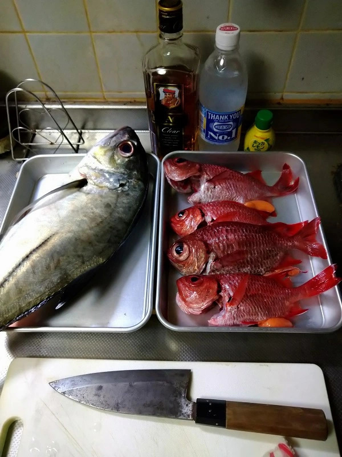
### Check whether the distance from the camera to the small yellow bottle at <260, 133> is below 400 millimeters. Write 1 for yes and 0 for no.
0

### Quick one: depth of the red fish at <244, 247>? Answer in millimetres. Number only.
606

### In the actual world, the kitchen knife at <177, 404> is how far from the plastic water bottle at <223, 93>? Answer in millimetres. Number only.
404

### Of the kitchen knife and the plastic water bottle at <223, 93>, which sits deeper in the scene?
plastic water bottle

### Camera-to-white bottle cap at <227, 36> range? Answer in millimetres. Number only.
589

